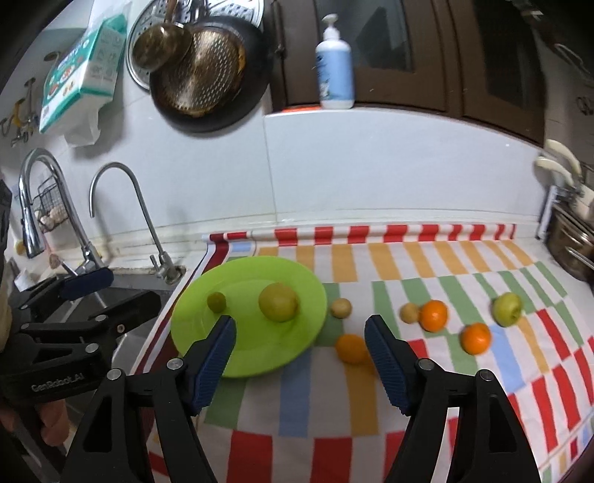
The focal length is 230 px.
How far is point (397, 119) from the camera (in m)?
0.317
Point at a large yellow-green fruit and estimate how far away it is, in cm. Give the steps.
Location: (278, 302)
Edge pixels: (258, 302), (299, 302)
Apparent size = 299 − 258 = 41 px
Actual size ≈ 5.1 cm
Distance from the camera = focal length × actual size / apparent size = 230 × 5.1 / 41 = 28.6 cm
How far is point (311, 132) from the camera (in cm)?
34.5
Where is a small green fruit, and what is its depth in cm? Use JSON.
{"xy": [216, 301], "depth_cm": 30.1}
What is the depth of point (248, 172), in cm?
39.2
